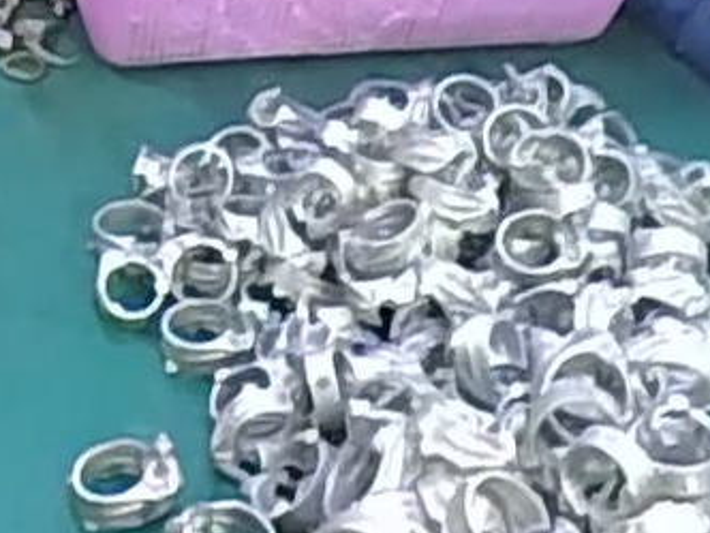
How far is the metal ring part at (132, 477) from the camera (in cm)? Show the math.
Opposite edges: (67, 483), (183, 483)
True span: about 3.2 cm
Span in pixels = 183 - 67 = 116 px
Focal length: about 1410 px
Distance = focal length * true span / span in pixels = 1410 * 3.2 / 116 = 38.9 cm
